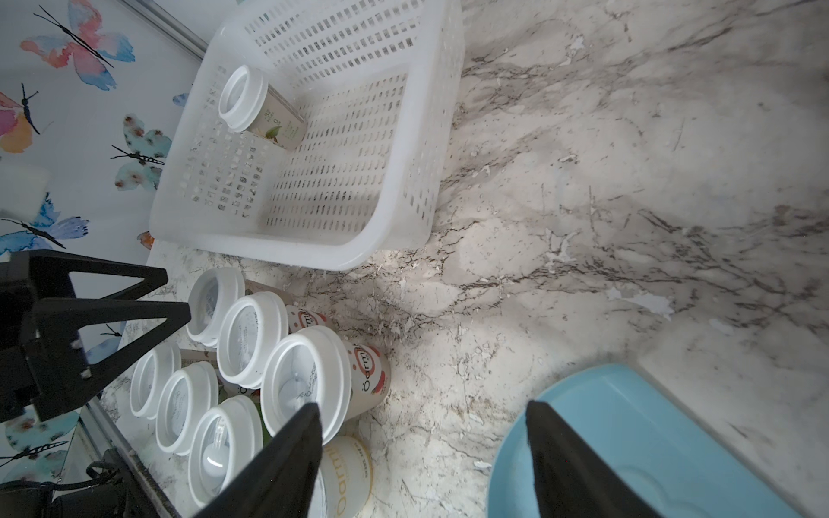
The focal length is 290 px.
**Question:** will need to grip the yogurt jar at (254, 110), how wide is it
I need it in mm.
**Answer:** 63 mm

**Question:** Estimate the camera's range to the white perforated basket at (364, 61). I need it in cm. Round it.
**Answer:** 33 cm

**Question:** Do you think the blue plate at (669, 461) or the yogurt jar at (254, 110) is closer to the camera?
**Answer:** The blue plate

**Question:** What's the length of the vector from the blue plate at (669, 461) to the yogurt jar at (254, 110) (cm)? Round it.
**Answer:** 43 cm

